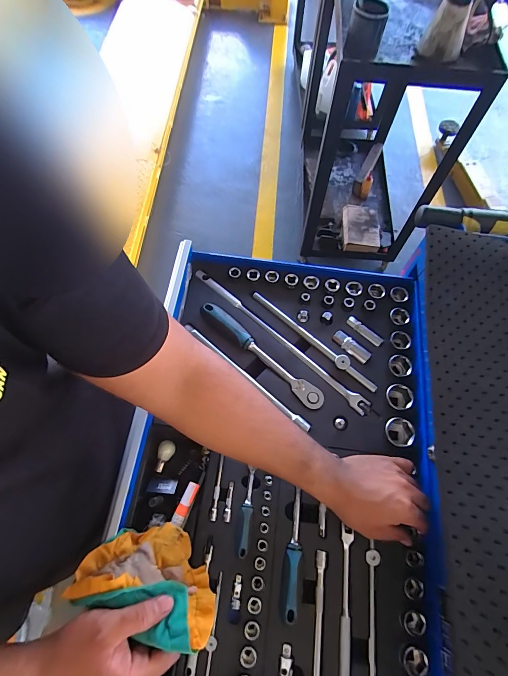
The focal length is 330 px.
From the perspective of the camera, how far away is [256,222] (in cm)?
184.8

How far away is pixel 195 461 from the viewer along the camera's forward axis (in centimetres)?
47.7

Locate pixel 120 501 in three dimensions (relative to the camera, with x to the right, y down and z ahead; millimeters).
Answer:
(-163, 201, 405)

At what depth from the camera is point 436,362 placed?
0.44 meters

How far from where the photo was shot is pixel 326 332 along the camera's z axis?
1.791ft

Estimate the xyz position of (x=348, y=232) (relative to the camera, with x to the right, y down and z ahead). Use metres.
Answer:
(0.481, -0.533, 1.722)

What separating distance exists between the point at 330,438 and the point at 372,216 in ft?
5.21

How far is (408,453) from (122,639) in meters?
0.39

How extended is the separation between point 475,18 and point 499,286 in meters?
1.30

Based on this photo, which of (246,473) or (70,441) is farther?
(246,473)

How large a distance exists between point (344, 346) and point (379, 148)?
2.05 metres

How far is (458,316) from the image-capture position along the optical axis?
469 mm

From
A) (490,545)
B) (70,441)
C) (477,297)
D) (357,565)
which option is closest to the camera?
(70,441)

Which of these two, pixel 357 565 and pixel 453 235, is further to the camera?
pixel 453 235

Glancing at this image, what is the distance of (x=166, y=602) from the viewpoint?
320mm

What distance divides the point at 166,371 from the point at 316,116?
7.913 ft

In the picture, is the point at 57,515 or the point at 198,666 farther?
the point at 198,666

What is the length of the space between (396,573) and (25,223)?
0.51 m

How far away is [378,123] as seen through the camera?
230.3 cm

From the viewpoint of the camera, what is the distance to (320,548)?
16.11 inches

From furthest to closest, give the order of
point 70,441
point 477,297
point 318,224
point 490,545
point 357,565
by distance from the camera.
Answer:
1. point 318,224
2. point 477,297
3. point 357,565
4. point 490,545
5. point 70,441

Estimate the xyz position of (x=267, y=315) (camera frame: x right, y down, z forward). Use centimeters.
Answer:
(2.3, -3.5, 55.6)

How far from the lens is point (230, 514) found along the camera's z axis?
1.392 feet
